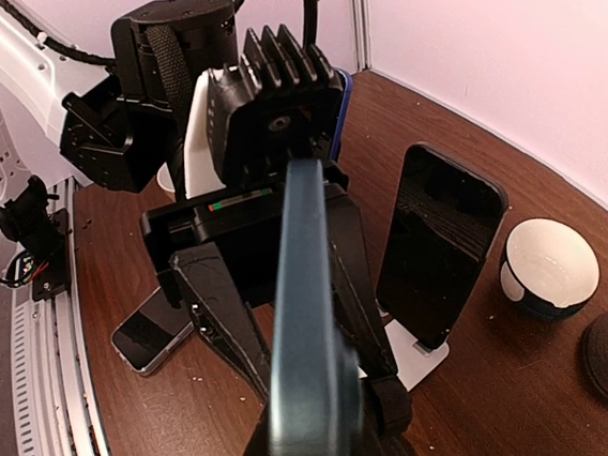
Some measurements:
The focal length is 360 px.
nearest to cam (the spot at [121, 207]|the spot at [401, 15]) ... spot at [121, 207]
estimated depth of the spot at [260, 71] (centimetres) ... 9
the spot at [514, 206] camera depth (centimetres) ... 45
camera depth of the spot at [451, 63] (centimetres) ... 61
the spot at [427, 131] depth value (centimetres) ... 59
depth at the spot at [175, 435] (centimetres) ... 30
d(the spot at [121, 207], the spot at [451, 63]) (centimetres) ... 65
